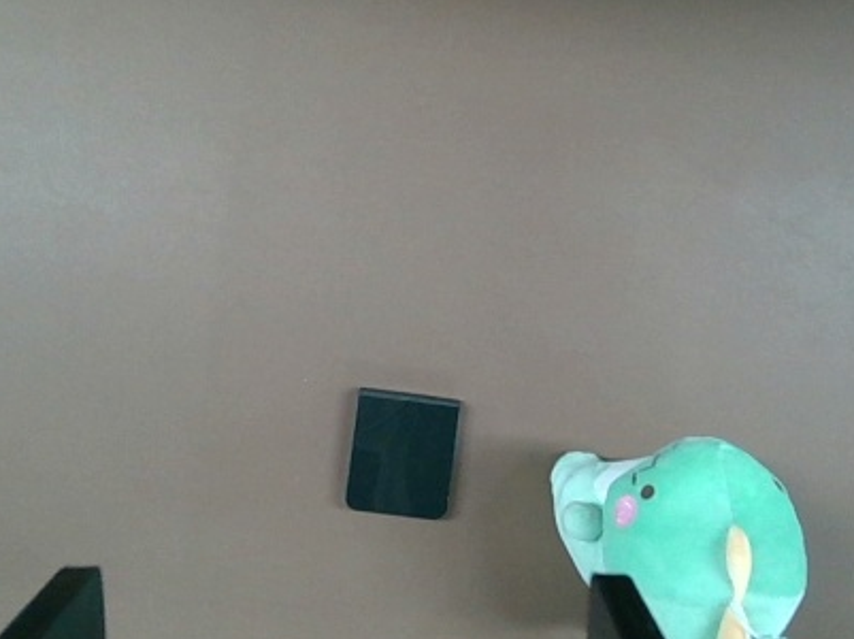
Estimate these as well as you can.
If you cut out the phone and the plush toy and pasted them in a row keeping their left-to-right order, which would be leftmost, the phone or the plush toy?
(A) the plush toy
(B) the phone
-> B
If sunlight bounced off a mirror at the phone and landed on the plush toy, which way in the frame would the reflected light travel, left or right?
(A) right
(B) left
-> A
